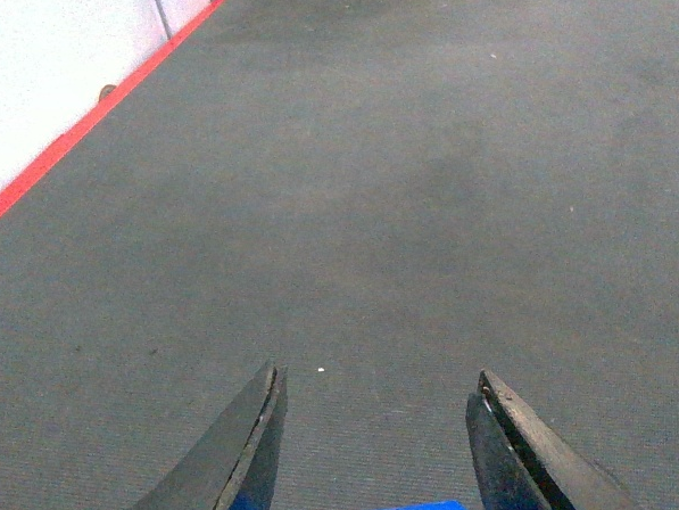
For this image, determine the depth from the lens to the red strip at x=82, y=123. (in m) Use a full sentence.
By my estimate, the red strip at x=82, y=123 is 0.762 m from the camera.

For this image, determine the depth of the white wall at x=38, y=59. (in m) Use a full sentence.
By my estimate, the white wall at x=38, y=59 is 0.695 m from the camera.

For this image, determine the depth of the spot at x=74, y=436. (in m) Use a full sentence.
By my estimate, the spot at x=74, y=436 is 0.332 m from the camera.

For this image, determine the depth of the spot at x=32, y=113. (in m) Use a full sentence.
By my estimate, the spot at x=32, y=113 is 0.686 m from the camera.

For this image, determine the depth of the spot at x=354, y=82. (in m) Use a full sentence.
By my estimate, the spot at x=354, y=82 is 0.741 m from the camera.

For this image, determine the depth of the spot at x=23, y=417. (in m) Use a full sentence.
By my estimate, the spot at x=23, y=417 is 0.349 m from the camera.

